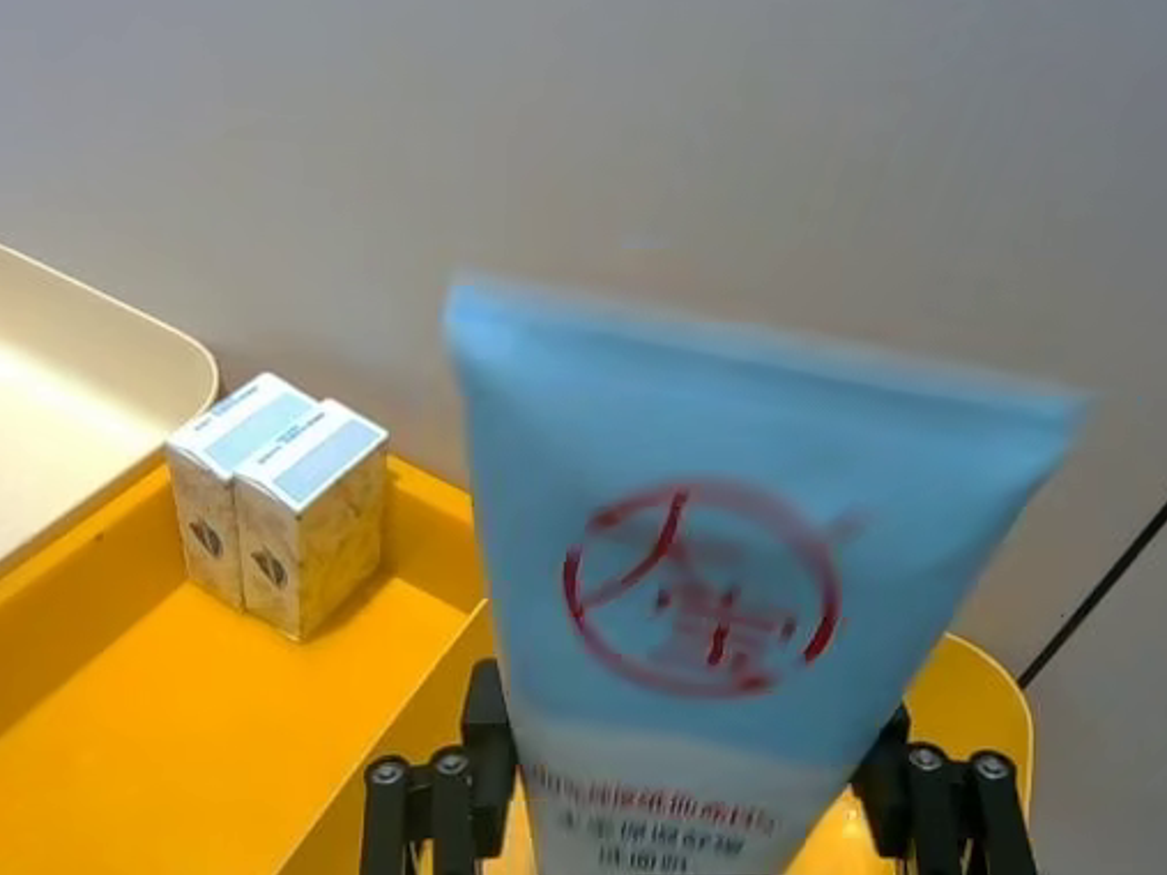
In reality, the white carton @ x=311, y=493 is 0.066 meters wide.
